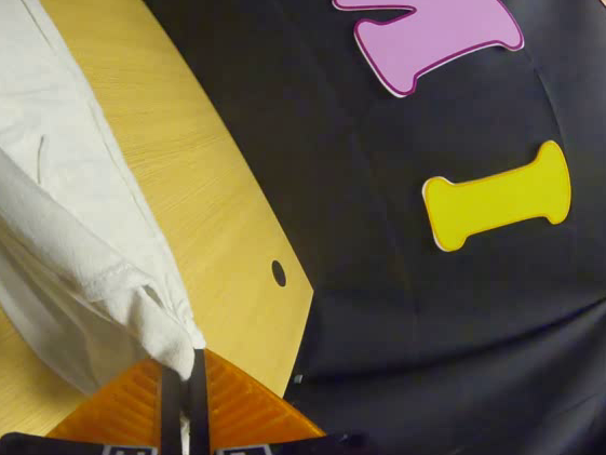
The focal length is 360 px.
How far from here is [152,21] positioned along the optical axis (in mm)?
568

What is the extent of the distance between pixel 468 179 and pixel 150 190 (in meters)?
0.538

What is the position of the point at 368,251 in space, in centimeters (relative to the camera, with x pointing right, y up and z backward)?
(14.2, -5.7, -72.9)

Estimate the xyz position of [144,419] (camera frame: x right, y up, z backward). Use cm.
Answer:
(-3.8, -6.3, -7.6)

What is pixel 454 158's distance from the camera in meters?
0.574

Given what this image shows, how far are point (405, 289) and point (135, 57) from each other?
2.449 feet

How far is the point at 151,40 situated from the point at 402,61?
0.470 meters

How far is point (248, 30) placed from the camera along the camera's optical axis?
536 millimetres

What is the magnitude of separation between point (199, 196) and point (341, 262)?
0.393 metres

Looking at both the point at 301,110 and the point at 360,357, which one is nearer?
the point at 301,110

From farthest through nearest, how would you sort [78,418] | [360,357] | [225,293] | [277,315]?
1. [360,357]
2. [277,315]
3. [225,293]
4. [78,418]

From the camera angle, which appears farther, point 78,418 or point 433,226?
point 433,226

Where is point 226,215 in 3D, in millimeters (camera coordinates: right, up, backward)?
(-122, 21, -544)

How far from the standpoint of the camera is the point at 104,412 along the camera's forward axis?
0.246 feet

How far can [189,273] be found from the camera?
396 mm

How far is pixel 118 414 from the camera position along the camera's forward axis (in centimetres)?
7.6

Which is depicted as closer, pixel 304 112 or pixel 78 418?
pixel 78 418

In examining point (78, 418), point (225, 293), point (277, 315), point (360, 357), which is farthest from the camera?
point (360, 357)

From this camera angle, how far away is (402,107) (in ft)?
1.798

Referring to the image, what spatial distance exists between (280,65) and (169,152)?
28.3 centimetres

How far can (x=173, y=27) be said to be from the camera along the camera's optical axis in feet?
1.858

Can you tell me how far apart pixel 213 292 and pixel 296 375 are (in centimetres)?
50.2

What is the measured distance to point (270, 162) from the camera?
684 mm
